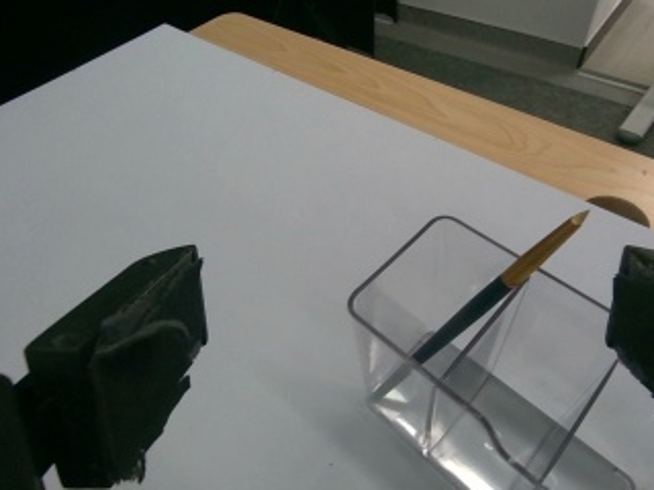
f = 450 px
Operator: i need the depth for the spot at (103, 43)
Robot: 101.6 cm
Operator: Range to the spot at (21, 248)?
Robot: 35.0 cm
Operator: How far is the spot at (589, 425) from the spot at (201, 395)?
Robot: 20.8 cm
Operator: please estimate depth for the spot at (201, 395)
Robot: 25.7 cm
Operator: how far away is the spot at (205, 29) from the camera in this shot
Robot: 58.7 cm
Operator: Please determine how far apart the spot at (620, 211) and the spot at (610, 21) are.
Robot: 162.4 cm
Operator: Please report the distance between the lens and the spot at (589, 425).
Robot: 21.3 cm
